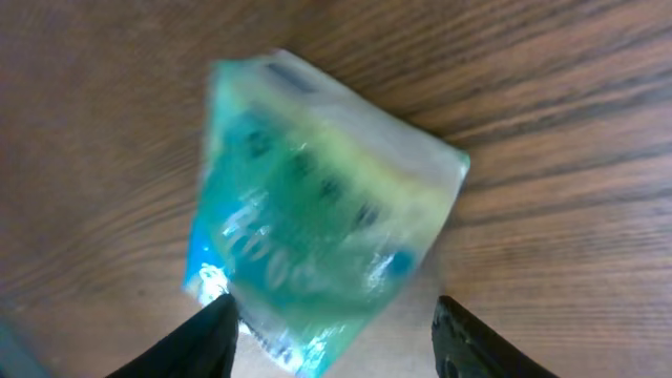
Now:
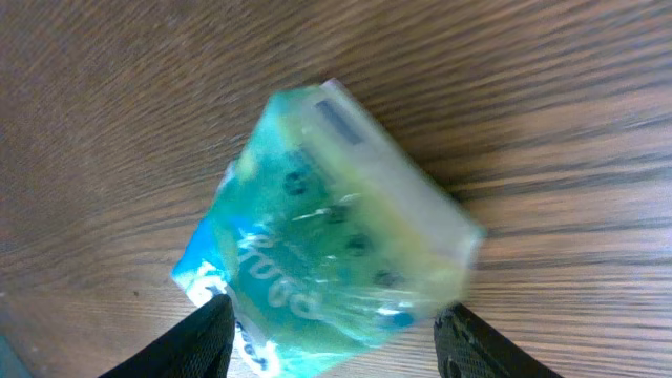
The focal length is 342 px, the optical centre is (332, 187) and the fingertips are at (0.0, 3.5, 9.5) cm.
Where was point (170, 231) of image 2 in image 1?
[167, 224]
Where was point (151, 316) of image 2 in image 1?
[160, 315]
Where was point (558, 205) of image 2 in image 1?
[546, 145]
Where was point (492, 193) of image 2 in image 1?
[478, 141]
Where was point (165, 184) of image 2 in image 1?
[156, 176]
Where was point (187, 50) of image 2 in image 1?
[161, 34]
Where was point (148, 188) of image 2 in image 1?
[141, 182]
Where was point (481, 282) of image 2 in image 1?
[476, 241]
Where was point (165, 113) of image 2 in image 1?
[148, 103]
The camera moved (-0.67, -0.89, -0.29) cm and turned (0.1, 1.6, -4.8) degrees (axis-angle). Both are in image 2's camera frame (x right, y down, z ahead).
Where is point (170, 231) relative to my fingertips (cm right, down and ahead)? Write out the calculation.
Match in image 1: (167, 224)
Lens distortion: small
Corrected for the turn = (167, 224) rotated by (-0.1, -1.6, 4.8) degrees = (152, 211)
Shift in y = 211 − 231 = -20 px
Pixels from centre = 211 − 187 = 24 px
Depth = (focal length × move down − pixels from centre × move ahead) / shift = (342 × (-0.89) − 24 × (-0.29)) / (-20) = (-304.38 − (-6.96)) / (-20) = -297.42 / (-20) = 14.9 cm
Right of the camera = (x − centre x) × depth / focal length = (170 − 332) × 14.9 / 342 = -7.1 cm
Down from the camera = (y − centre y) × depth / focal length = (231 − 187) × 14.9 / 342 = 1.9 cm
Offset = (right, down, depth) − fingertips = (-7.1, 1.9, 14.9) − (0.0, 3.5, 9.5) = (-7.1, -1.6, 5.4) cm
Between the fingers? no
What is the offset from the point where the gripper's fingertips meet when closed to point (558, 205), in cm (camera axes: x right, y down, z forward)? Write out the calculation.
Match in image 1: (546, 145)
Lens distortion: small
Corrected for the turn = (546, 145) rotated by (-0.1, -1.6, 4.8) degrees = (536, 164)
Shift in y = 164 − 205 = -41 px
Pixels from centre = 164 − 187 = -23 px
Depth = (focal length × move down − pixels from centre × move ahead) / shift = (342 × (-0.89) − (-23) × (-0.29)) / (-41) = (-304.38 − 6.67) / (-41) = -311.05 / (-41) = 7.6 cm
Right of the camera = (x − centre x) × depth / focal length = (558 − 332) × 7.6 / 342 = 5.0 cm
Down from the camera = (y − centre y) × depth / focal length = (205 − 187) × 7.6 / 342 = 0.4 cm
Offset = (right, down, depth) − fingertips = (5.0, 0.4, 7.6) − (0.0, 3.5, 9.5) = (5.0, -3.1, -1.9) cm
Between the fingers? no
